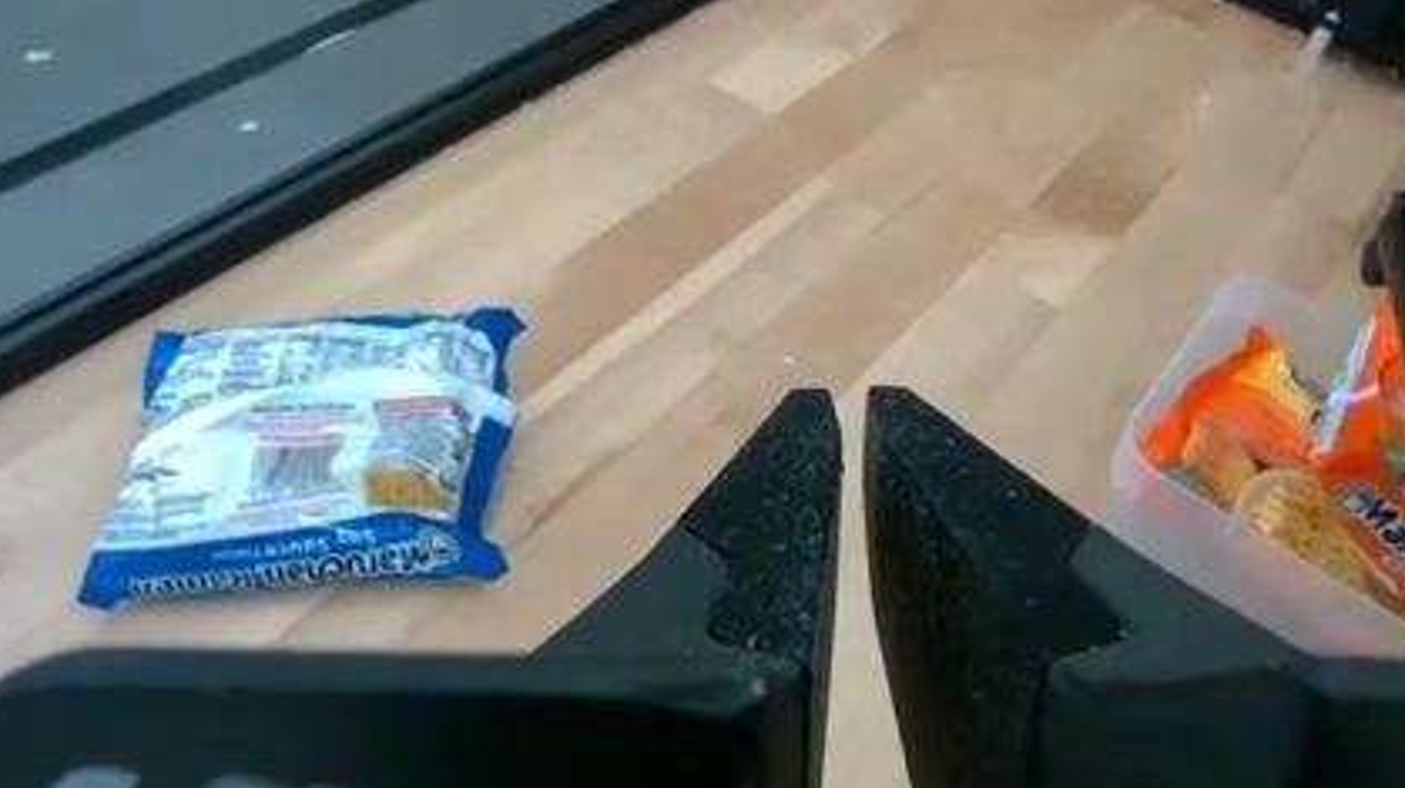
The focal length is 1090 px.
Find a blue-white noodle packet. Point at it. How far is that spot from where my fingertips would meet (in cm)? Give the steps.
Where the fingertips would meet: pixel (841, 428), depth ≈ 11.0 cm
Blue-white noodle packet: pixel (323, 424), depth ≈ 37.1 cm
Forward = object depth - fingertip depth = 37.1 - 11.0 = 26.1 cm
Right of the fingertips ≈ -15.3 cm
Down from the fingertips ≈ 4.5 cm
Total distance = √(forward² + right² + down²) = √(26.1² + (-15.3)² + 4.5²) = 30.6 cm
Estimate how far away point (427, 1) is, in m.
1.978
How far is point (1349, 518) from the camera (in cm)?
35.3
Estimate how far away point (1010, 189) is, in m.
0.566
